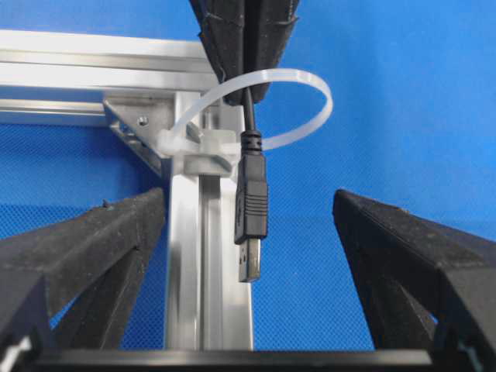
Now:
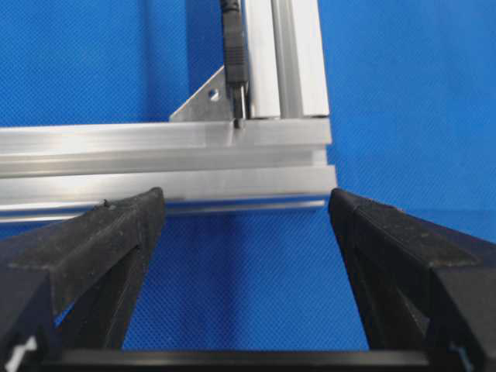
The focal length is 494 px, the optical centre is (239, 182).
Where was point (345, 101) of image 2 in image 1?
out of view
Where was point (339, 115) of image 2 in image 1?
out of view
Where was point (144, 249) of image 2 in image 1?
on the gripper
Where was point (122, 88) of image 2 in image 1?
out of view
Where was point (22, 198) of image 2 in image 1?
out of view
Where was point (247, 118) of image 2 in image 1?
out of view
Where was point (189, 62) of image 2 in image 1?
out of view
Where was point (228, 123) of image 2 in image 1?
out of view
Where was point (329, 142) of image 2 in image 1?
out of view
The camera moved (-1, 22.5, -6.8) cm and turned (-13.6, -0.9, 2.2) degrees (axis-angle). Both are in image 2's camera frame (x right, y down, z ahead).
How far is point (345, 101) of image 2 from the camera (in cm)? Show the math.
Same point in image 1: out of view, so can't triangulate
Depth ≈ 22.0 cm
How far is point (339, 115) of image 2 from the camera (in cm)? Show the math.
Same point in image 1: out of view, so can't triangulate
Depth ≈ 21.8 cm
